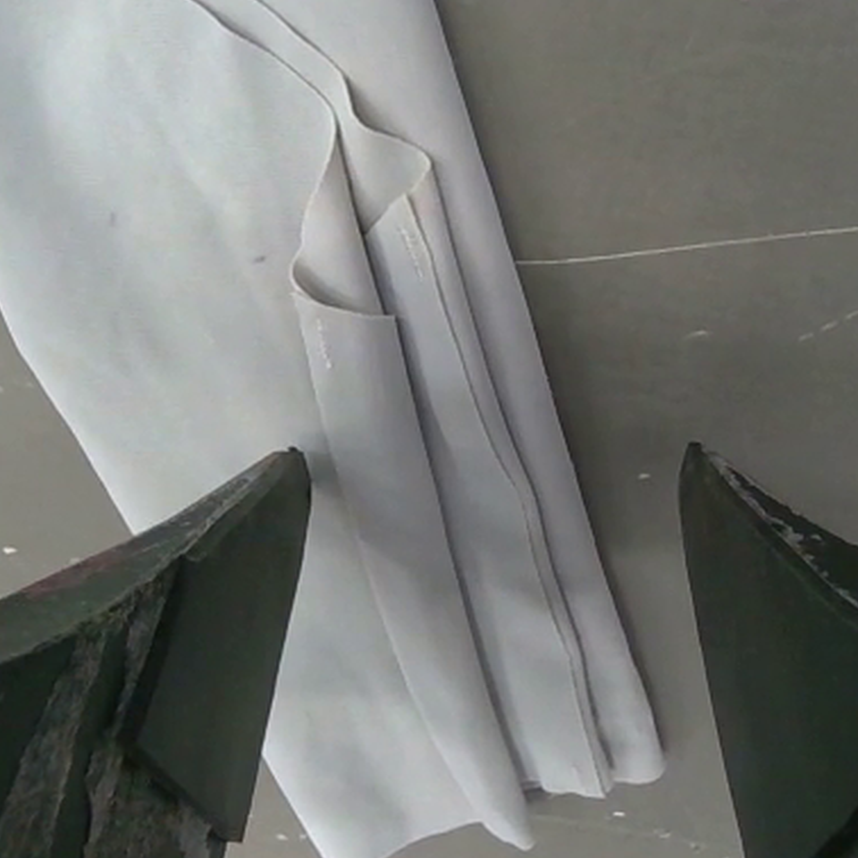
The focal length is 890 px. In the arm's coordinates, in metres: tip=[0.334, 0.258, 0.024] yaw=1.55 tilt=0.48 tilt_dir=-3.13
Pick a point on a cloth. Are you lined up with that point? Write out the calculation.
Cloth: at (119, 7)
Where the gripper would land: (493, 451)
Offset right in the picture ≈ -0.054 m
Offset up in the picture ≈ 0.071 m
Picture right, in the arm's axes = (cos(yaw), sin(yaw)) = (cos(1.55), sin(1.55)) = (0.021, 1.000)
Picture up, in the arm's axes = (-sin(yaw), cos(yaw)) = (-1.000, 0.021)
Move = offset right × picture right + offset up × picture up = -0.054 × (0.021, 1.000) + 0.071 × (-1.000, 0.021) = (-0.072, -0.053) m
Goal = tip + move = (0.334, 0.258) + (-0.072, -0.053) = (0.262, 0.205) m
Length of the move = √((-0.072)² + (-0.053)²) = 0.089 m
Lined up (within 0.02 m)? 0.089 ≥ 0.02, so no
